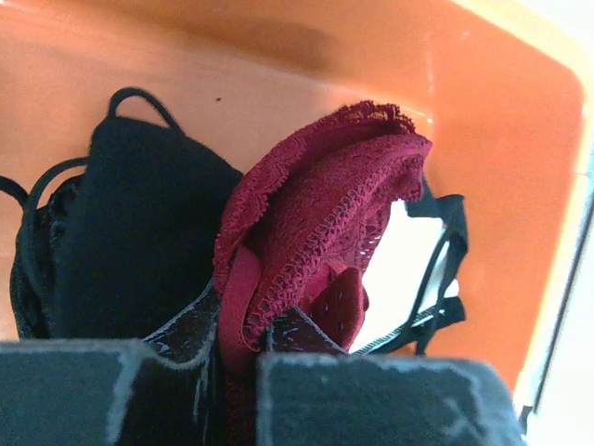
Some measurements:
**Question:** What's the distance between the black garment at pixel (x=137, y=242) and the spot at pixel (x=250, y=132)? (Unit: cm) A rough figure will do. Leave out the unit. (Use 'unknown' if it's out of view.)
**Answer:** 11

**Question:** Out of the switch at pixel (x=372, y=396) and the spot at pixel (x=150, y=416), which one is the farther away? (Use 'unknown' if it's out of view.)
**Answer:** unknown

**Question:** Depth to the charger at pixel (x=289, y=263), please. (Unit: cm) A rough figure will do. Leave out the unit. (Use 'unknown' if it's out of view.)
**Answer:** unknown

